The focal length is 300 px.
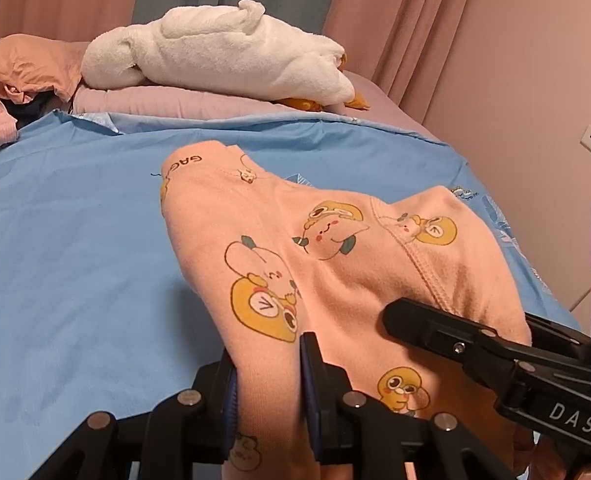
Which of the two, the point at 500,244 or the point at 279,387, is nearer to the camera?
the point at 279,387

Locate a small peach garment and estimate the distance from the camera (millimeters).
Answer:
(325, 259), 146 millimeters

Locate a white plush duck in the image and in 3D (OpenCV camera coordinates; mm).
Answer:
[221, 52], at (-133, -359, 477)

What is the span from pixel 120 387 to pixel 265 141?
0.472m

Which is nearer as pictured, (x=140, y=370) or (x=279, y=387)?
(x=279, y=387)

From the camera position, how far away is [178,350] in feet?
0.729

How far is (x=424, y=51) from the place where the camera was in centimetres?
124.5

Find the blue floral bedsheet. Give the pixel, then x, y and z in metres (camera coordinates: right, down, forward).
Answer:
(55, 263), at (-0.251, 0.019, 0.241)

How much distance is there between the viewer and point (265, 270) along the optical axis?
0.119m

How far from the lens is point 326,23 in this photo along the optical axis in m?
1.103

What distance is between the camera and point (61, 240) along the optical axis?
265mm

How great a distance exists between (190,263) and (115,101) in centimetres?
56.0

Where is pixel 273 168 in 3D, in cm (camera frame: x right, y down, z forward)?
(-3.8, -12.5, 51.6)

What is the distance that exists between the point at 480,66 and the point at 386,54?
490 mm

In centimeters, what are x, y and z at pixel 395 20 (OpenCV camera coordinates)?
(50.2, -108.2, 112.4)

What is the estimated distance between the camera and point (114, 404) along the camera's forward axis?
16.8cm

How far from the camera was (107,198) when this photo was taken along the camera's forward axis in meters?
0.342

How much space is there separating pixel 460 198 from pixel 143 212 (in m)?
0.666

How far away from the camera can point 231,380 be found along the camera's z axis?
0.083 metres

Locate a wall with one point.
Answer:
(545, 67)

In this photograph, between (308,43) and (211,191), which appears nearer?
(211,191)
